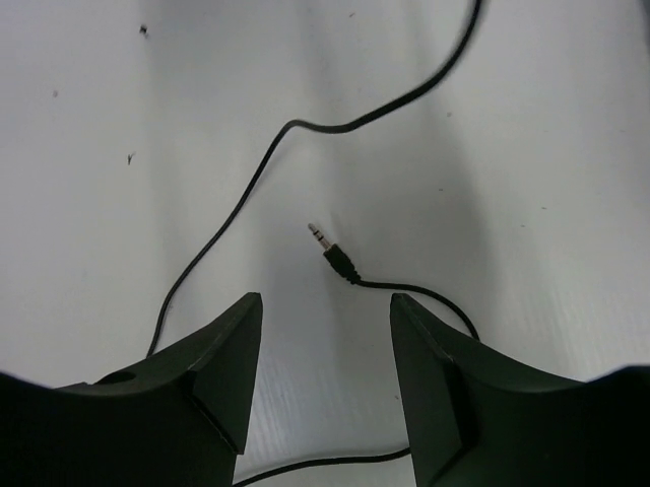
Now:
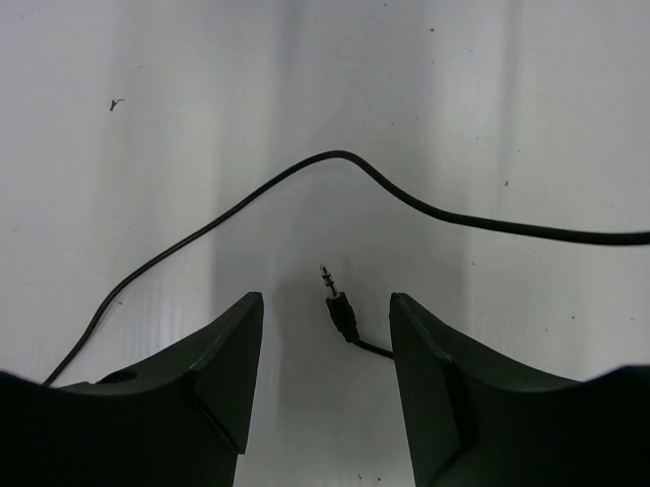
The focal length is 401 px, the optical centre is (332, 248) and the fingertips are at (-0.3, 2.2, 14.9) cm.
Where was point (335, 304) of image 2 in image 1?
[330, 254]
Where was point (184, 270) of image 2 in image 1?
[216, 265]
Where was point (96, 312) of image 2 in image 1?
[158, 319]
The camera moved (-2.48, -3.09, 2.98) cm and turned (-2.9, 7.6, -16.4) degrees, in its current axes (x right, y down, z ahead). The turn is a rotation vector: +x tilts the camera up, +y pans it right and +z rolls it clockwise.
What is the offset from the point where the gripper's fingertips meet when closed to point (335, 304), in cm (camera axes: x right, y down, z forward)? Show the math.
Same point in image 1: (330, 254)
Lens distortion: small
With the camera's turn undone = (330, 254) rotated by (2.9, -7.6, 16.4) degrees = (278, 225)
Shift in y = 225 - 304 = -79 px
Pixels from centre = 225 - 248 = -23 px
Depth = (focal length · move down - pixels from centre · move ahead) / shift = (401 · (-3.09) - (-23) · 2.98) / (-79) = (-1239.09 - (-68.54)) / (-79) = -1170.55 / (-79) = 14.8 cm
Right of the camera = (x - centre x) · depth / focal length = (335 - 332) · 14.8 / 401 = 0.1 cm
Down from the camera = (y - centre y) · depth / focal length = (304 - 248) · 14.8 / 401 = 2.1 cm
From the fingertips = (right, down, depth) - fingertips = (0.1, 2.1, 14.8) - (-0.3, 2.2, 14.9) = (0.4, -0.1, -0.1) cm
Between the fingers? yes
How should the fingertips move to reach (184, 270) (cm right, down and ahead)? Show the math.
Same point in image 1: (216, 265)
Lens distortion: small
With the camera's turn undone = (216, 265) rotated by (2.9, -7.6, 16.4) degrees = (159, 202)
Shift in y = 202 - 270 = -68 px
Pixels from centre = 202 - 248 = -46 px
Depth = (focal length · move down - pixels from centre · move ahead) / shift = (401 · (-3.09) - (-46) · 2.98) / (-68) = (-1239.09 - (-137.08)) / (-68) = -1102.01 / (-68) = 16.2 cm
Right of the camera = (x - centre x) · depth / focal length = (184 - 332) · 16.2 / 401 = -6.0 cm
Down from the camera = (y - centre y) · depth / focal length = (270 - 248) · 16.2 / 401 = 0.9 cm
From the fingertips = (right, down, depth) - fingertips = (-6.0, 0.9, 16.2) - (-0.3, 2.2, 14.9) = (-5.7, -1.3, 1.3) cm
Between the fingers? no
